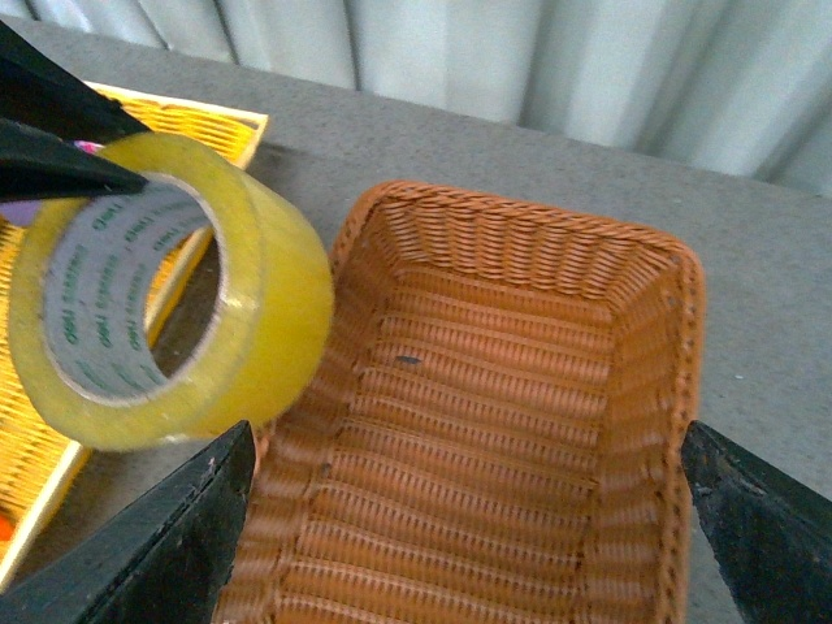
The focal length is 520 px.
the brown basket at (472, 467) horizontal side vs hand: right
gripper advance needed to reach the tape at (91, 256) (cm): 11.0
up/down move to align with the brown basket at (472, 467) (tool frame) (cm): down by 18.3
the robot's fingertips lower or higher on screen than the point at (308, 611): higher
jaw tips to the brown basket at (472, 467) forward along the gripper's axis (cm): 16.7
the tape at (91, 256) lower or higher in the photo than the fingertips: higher
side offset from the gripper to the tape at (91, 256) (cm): left by 13.6
